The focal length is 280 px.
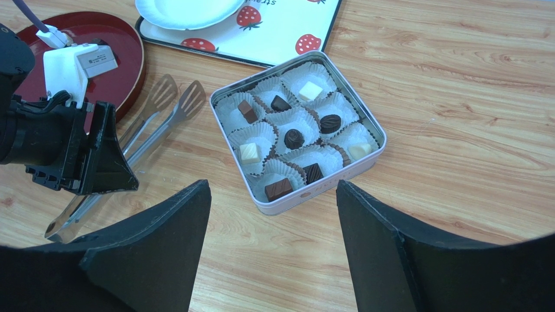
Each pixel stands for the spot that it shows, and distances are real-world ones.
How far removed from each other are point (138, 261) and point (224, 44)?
0.484 m

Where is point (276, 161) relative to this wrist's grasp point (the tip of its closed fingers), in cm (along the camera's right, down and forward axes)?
(0.4, -0.8, 21.7)

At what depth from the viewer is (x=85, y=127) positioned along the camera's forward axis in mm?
302

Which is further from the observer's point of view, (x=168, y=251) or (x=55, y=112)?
(x=55, y=112)

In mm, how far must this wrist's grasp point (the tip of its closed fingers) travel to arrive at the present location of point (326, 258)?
234

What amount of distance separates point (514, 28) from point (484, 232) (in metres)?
0.368

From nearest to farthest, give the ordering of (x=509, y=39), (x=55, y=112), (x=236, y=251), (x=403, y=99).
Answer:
(x=55, y=112)
(x=236, y=251)
(x=403, y=99)
(x=509, y=39)

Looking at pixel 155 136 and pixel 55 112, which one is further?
pixel 155 136

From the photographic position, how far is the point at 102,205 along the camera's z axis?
1.288 feet

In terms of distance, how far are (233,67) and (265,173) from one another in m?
0.215

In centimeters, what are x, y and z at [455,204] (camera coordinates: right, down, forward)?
(23.6, 6.5, 36.0)

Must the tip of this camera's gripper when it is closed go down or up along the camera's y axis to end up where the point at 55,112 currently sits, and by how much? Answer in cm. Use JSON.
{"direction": "up", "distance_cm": 5.8}

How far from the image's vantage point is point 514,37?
465 mm

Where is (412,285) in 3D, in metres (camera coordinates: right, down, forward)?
(0.032, 0.030, 0.063)

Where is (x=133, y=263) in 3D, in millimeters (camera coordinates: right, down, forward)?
(-37, 29, 73)

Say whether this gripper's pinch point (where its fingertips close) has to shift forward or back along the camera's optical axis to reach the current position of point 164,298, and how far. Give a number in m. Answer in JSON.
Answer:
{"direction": "back", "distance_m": 0.059}

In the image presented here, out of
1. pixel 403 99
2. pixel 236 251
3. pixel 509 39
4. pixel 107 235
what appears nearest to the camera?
pixel 107 235

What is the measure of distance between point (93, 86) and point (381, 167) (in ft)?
1.618

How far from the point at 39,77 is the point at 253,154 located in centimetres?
43.3

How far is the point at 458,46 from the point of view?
46.6 centimetres

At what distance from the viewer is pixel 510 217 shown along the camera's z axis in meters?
0.349

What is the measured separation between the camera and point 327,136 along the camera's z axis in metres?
0.397

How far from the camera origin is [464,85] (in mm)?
433

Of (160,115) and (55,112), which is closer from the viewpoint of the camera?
(55,112)

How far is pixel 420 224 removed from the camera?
0.086 metres

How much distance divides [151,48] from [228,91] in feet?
0.724

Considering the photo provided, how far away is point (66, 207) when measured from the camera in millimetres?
391
